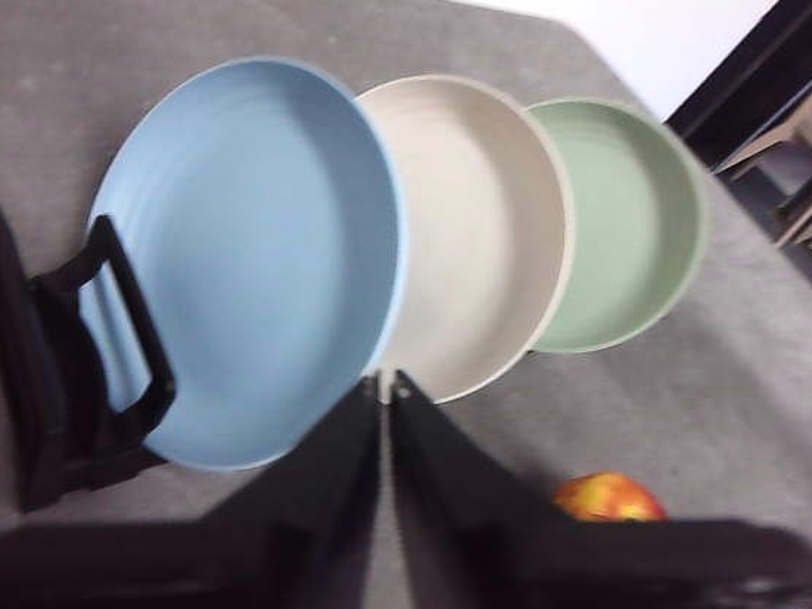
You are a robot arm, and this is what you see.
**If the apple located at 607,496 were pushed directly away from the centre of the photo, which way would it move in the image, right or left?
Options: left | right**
right

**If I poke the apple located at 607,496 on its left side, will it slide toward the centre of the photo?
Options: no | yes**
no

